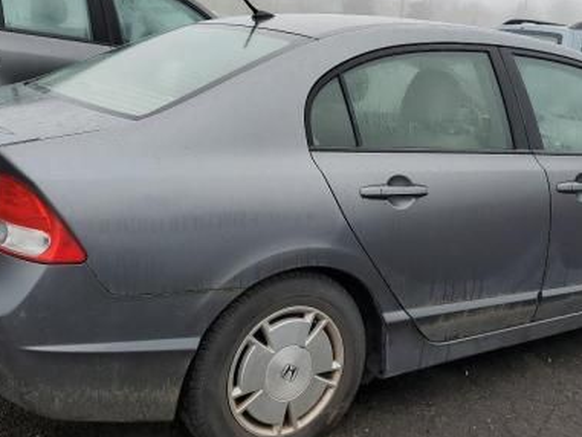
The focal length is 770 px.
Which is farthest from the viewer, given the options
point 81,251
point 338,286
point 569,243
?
point 569,243

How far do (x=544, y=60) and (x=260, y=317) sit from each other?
1.76m

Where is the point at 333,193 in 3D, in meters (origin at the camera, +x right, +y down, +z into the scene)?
(0.14, -0.08, 2.55)

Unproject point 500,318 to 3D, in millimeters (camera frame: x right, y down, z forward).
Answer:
(854, 409, 3094)

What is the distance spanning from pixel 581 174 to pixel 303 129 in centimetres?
134

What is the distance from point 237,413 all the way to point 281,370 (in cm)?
20

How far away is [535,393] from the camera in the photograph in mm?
3254

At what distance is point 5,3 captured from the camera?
17.2 ft

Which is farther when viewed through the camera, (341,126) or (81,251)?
(341,126)

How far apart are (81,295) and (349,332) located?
0.94 metres

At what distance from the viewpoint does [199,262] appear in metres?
2.32

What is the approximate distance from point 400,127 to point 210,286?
3.21 feet

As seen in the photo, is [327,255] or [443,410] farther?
[443,410]

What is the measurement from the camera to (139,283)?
2.26 meters

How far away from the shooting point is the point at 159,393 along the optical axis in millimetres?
2399

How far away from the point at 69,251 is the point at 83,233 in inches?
2.4

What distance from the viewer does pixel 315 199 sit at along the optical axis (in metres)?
2.51

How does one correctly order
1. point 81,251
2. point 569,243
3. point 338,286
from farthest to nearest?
point 569,243, point 338,286, point 81,251

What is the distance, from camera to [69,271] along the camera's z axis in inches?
85.9

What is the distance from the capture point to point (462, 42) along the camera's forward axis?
3.07 metres

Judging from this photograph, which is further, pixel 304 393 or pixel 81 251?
pixel 304 393

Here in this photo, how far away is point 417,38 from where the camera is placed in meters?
2.96

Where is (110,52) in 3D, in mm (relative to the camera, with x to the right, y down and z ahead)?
(-793, -735, 3478)
